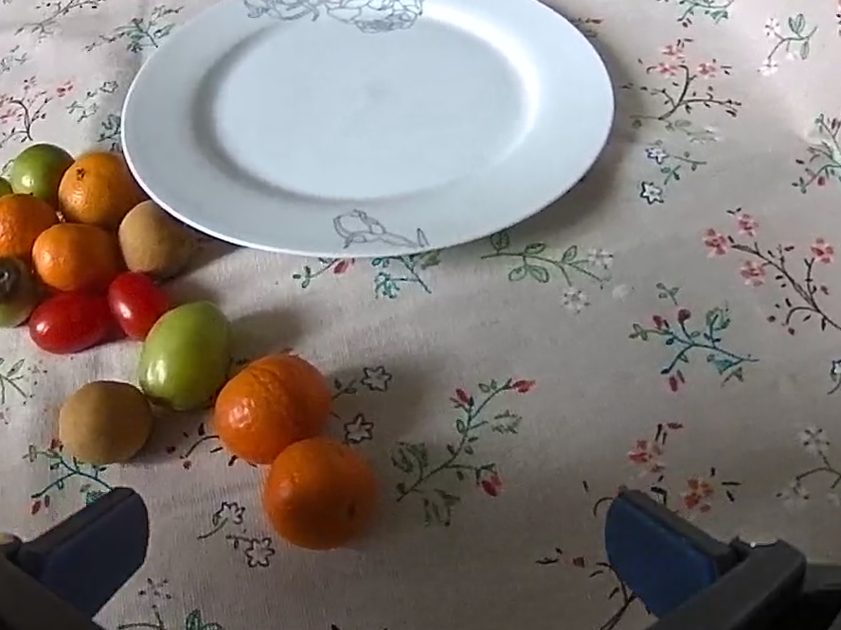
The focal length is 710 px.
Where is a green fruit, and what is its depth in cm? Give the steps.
Location: (183, 362)
Edges: (184, 304), (184, 411)
Size in the image = 411 − 304 = 107 px
Actual size ≈ 3.3 cm
Depth = focal length × actual size ÷ size in the image = 710 × 3.3 ÷ 107 = 21.9 cm
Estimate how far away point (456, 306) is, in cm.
23.4
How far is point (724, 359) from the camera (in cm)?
21.1
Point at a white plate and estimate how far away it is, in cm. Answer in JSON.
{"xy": [340, 111], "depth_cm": 28.7}
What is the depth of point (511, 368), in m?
0.22
